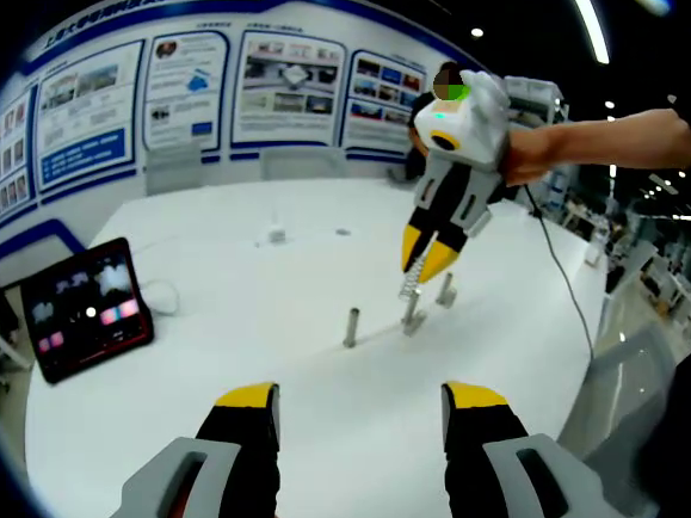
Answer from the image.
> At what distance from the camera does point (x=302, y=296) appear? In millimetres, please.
386 millimetres.
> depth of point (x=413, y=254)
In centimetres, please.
24.8 centimetres.
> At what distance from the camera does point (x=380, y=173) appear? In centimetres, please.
264.7 centimetres.
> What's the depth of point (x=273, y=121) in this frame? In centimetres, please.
184.1 centimetres.
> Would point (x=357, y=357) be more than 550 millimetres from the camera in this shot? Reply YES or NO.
NO.
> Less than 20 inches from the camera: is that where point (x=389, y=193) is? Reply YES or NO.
NO.
